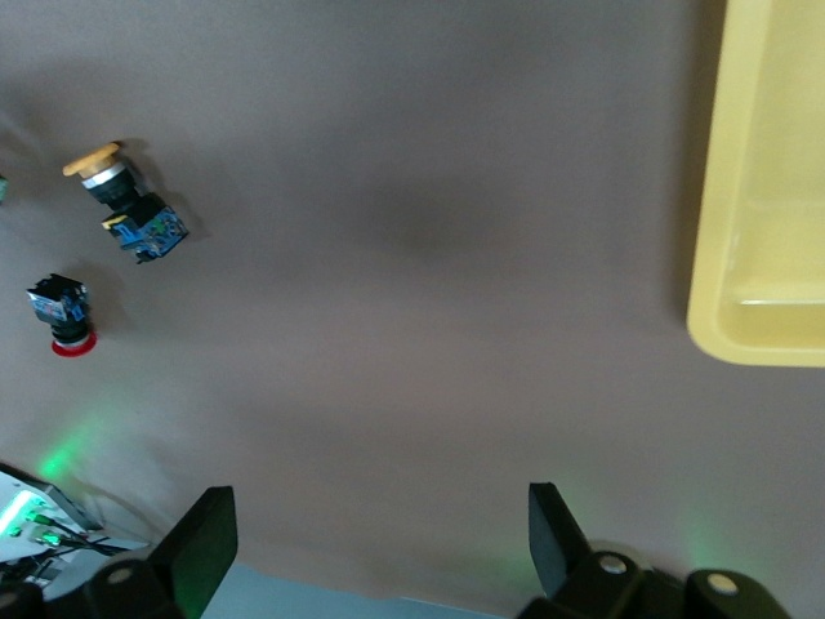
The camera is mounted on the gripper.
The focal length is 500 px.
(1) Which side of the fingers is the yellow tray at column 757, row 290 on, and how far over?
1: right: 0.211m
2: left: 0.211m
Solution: 1
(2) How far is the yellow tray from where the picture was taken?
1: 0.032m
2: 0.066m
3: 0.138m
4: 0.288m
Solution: 4
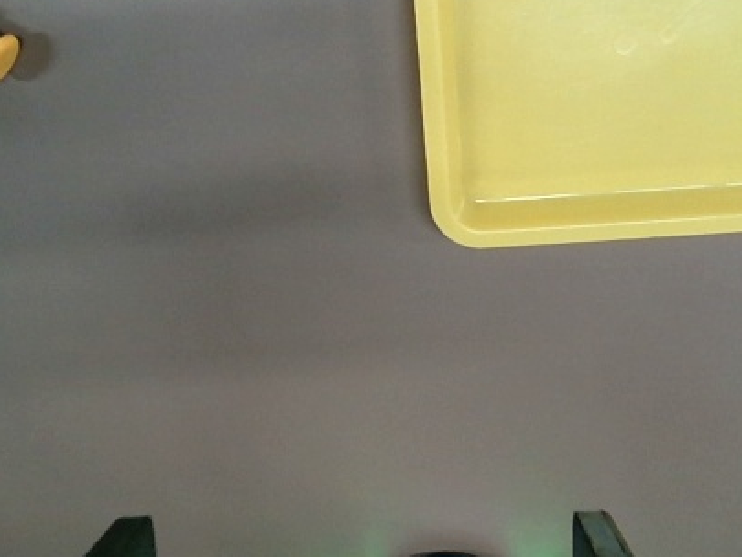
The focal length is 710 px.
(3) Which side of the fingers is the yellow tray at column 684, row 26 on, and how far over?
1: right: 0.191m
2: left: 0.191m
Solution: 1
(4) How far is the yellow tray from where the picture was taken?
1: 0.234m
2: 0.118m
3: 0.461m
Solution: 3
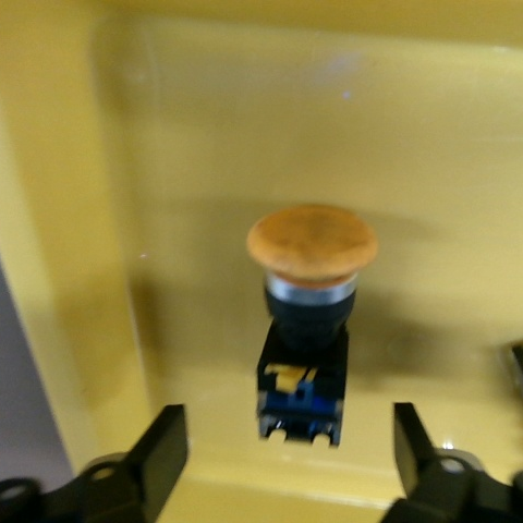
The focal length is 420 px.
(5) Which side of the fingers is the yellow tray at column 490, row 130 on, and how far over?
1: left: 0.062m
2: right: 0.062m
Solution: 2
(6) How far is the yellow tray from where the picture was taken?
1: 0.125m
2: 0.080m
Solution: 1
